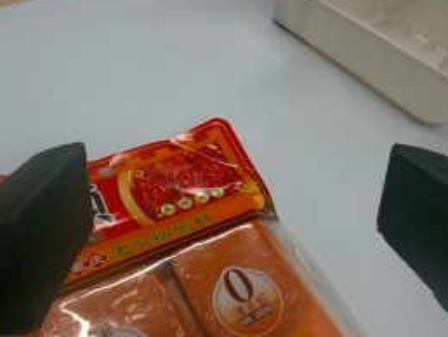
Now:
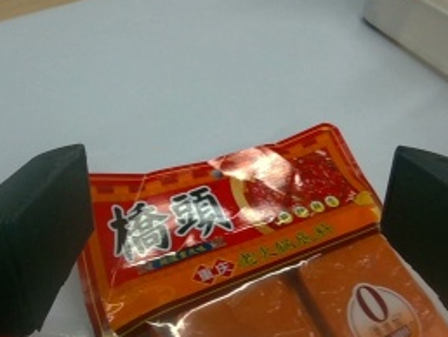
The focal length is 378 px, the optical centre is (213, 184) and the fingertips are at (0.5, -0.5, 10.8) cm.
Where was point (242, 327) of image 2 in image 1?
[104, 314]
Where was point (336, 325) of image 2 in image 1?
[200, 307]
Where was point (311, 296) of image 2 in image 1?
[179, 281]
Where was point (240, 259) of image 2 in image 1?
[114, 251]
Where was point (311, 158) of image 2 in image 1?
[202, 152]
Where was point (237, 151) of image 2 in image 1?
[128, 149]
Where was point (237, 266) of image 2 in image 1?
[109, 258]
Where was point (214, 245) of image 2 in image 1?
[92, 239]
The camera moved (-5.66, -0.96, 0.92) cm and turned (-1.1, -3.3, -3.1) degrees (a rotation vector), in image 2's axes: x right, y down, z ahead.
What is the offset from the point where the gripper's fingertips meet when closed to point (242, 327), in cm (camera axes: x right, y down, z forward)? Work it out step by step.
Match in image 1: (104, 314)
Lens distortion: small
With the camera's turn undone = (104, 314) rotated by (1.1, 3.3, 3.1) degrees = (121, 299)
Parallax in x = 121 - 242 = -121 px
Pixels from centre = 121 - 213 = -92 px
Depth = (focal length * move right - pixels from centre * move ahead) / parallax = (378 * (-5.66) - (-92) * 0.92) / (-121) = (-2139.48 - (-84.64)) / (-121) = -2054.84 / (-121) = 17.0 cm
Right of the camera = (x - centre x) * depth / focal length = (242 - 213) * 17.0 / 378 = 1.3 cm
Down from the camera = (y - centre y) * depth / focal length = (327 - 184) * 17.0 / 378 = 6.4 cm
From the fingertips = (right, down, depth) - fingertips = (1.3, 6.4, 17.0) - (0.5, -0.5, 10.8) = (0.8, 6.9, 6.2) cm
Would closing now pinch that exact spot? no
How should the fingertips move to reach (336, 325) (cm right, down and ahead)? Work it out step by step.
Match in image 1: (200, 307)
Lens distortion: small
With the camera's turn undone = (200, 307) rotated by (1.1, 3.3, 3.1) degrees = (215, 299)
Parallax in x = 215 - 336 = -121 px
Pixels from centre = 215 - 213 = 2 px
Depth = (focal length * move right - pixels from centre * move ahead) / parallax = (378 * (-5.66) - 2 * 0.92) / (-121) = (-2139.48 - 1.84) / (-121) = -2141.32 / (-121) = 17.7 cm
Right of the camera = (x - centre x) * depth / focal length = (336 - 213) * 17.7 / 378 = 5.8 cm
Down from the camera = (y - centre y) * depth / focal length = (325 - 184) * 17.7 / 378 = 6.6 cm
From the fingertips = (right, down, depth) - fingertips = (5.8, 6.6, 17.7) - (0.5, -0.5, 10.8) = (5.3, 7.1, 6.9) cm
Would closing now pinch that exact spot? no
